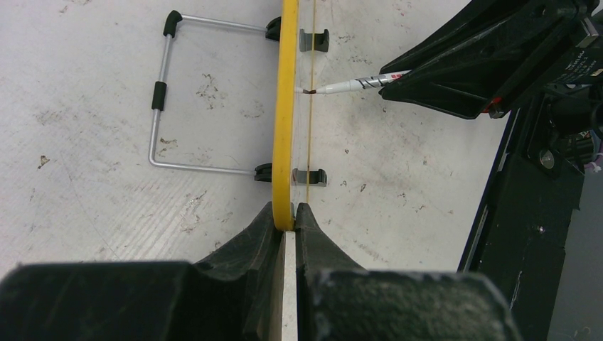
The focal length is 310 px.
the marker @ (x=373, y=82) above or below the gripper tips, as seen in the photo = above
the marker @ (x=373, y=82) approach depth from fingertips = 0.139 meters
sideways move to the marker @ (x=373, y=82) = 0.065 meters right
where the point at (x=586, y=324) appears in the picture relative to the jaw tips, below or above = below
